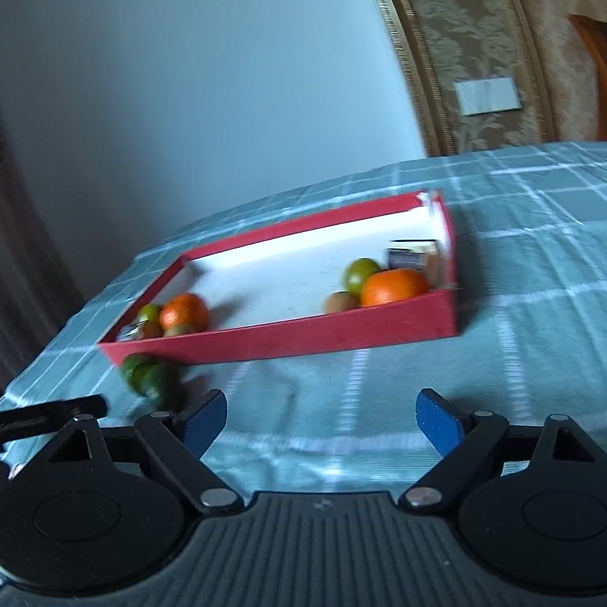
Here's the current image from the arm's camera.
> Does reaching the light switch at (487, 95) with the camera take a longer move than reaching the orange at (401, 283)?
yes
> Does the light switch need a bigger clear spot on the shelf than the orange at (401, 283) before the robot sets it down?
yes
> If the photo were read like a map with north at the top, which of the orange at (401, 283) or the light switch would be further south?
the orange
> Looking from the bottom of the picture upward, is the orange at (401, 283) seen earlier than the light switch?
yes
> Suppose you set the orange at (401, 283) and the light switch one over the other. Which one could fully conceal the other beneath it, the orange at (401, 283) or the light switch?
the light switch
